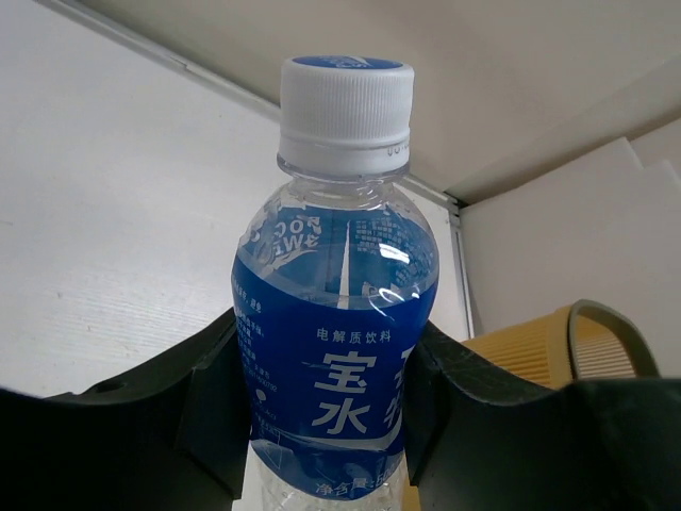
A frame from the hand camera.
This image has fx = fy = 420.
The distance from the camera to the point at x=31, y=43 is 454 millimeters.
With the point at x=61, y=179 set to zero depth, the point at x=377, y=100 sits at -342 millimeters.
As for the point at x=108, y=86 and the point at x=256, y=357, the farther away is the point at x=108, y=86.
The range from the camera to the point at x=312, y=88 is 85 millimeters.
